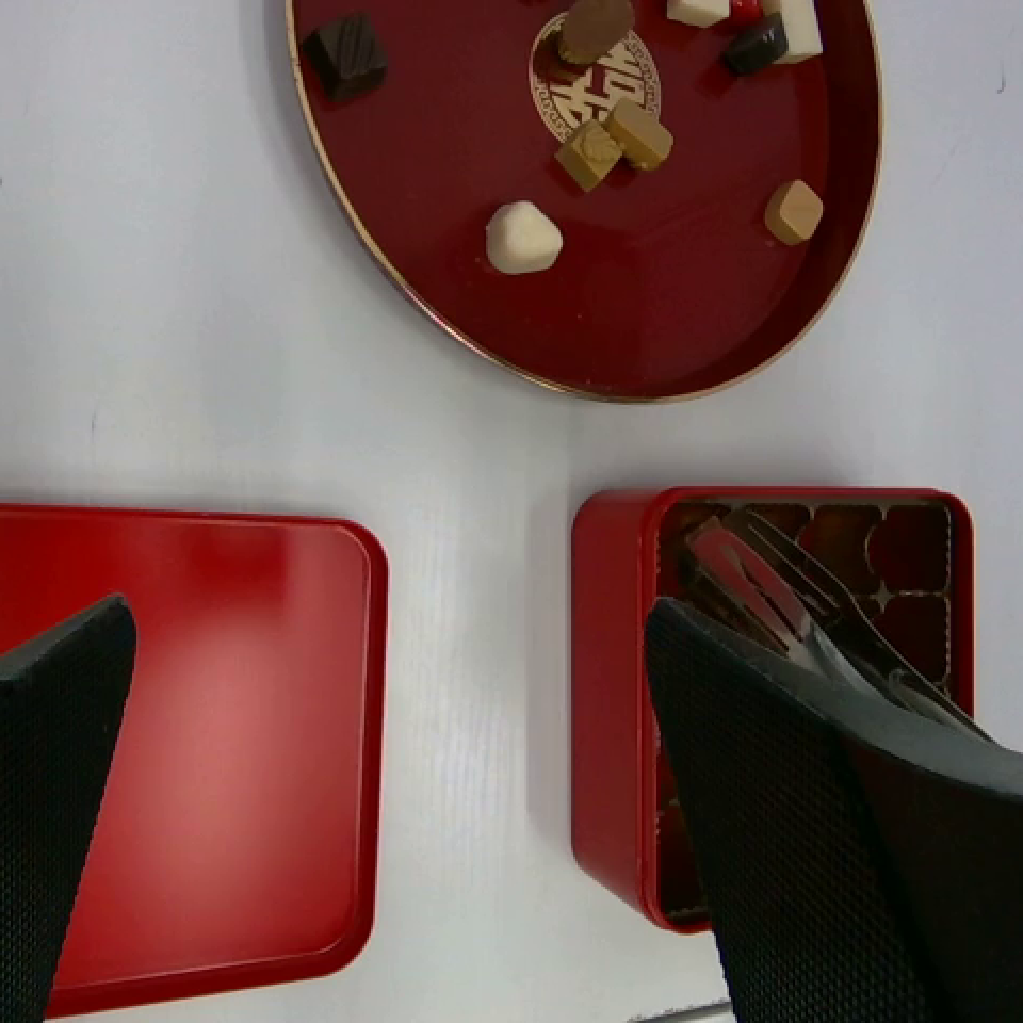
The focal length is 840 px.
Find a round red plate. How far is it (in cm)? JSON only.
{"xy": [672, 297], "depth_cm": 39.6}
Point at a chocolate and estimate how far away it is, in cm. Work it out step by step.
Pixel: (346, 52)
Opposite edges: (316, 72), (378, 43)
Size in the image = √((378 − 316)² + (72 − 43)²) = 68 px
Real size ≈ 2.8 cm
Depth = focal length × real size / size in the image = 840 × 2.8 / 68 = 34.6 cm
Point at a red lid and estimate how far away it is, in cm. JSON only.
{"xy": [231, 862], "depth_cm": 33.0}
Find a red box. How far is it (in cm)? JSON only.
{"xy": [877, 538], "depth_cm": 38.5}
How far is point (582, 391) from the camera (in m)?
0.355
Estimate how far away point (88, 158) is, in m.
0.313
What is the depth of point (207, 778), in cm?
32.7
